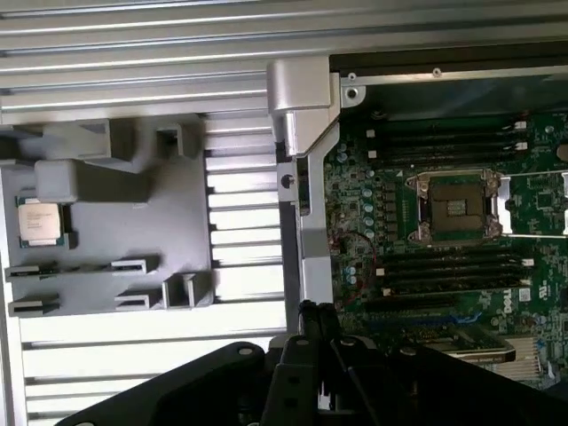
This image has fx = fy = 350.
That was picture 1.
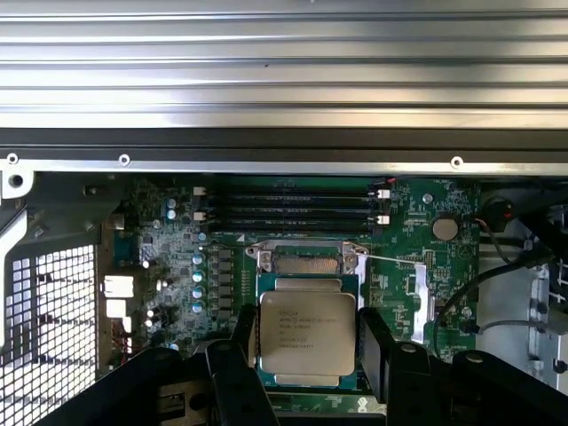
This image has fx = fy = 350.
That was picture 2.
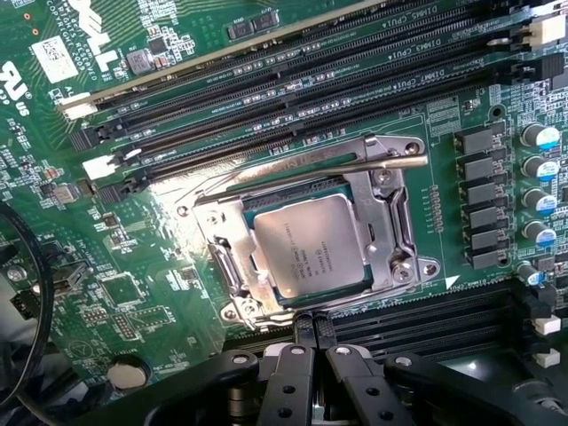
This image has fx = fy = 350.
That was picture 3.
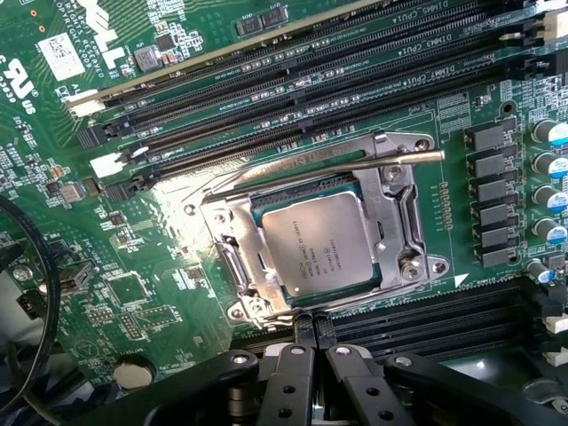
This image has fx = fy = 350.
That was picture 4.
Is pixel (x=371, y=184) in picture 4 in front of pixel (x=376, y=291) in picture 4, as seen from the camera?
Yep.
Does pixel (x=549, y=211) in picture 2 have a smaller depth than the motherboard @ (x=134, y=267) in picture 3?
Nope.
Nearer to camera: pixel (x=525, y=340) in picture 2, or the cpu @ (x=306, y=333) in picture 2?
cpu @ (x=306, y=333) in picture 2
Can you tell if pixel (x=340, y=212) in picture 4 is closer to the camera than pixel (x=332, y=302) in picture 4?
Yep.
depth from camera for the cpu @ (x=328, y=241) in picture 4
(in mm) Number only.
141
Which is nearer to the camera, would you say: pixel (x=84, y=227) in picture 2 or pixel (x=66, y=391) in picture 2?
pixel (x=84, y=227) in picture 2
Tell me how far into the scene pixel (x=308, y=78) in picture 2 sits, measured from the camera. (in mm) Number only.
315
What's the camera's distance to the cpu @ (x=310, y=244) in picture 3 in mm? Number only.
143
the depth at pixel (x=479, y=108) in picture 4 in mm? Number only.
126
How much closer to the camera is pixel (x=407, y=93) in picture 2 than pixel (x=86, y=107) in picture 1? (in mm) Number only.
54
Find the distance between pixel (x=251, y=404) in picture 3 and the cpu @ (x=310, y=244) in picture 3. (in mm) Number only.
65
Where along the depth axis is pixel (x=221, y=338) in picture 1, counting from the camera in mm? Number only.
375
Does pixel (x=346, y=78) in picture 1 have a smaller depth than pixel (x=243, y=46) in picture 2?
Yep.
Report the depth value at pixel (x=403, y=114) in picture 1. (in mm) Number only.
341
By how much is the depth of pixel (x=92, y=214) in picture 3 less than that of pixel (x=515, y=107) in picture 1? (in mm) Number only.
177
